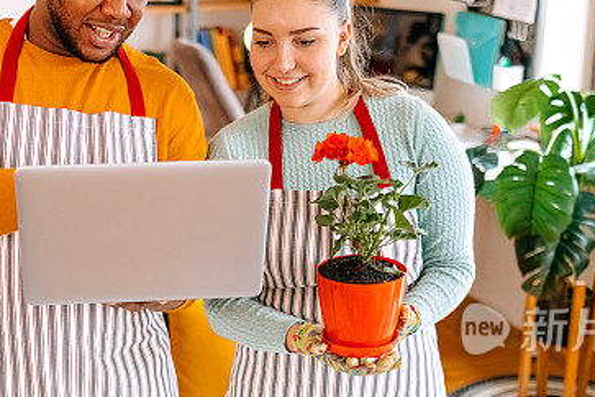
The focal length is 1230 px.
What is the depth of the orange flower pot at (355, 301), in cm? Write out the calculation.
Edge pixels: (355, 255), (355, 358)
Physical span ~ 13.1 cm
Span in pixels = 358 - 255 = 103 px
Distance from the camera = focal length * physical span / span in pixels = 1230 * 13.1 / 103 = 156.4 cm
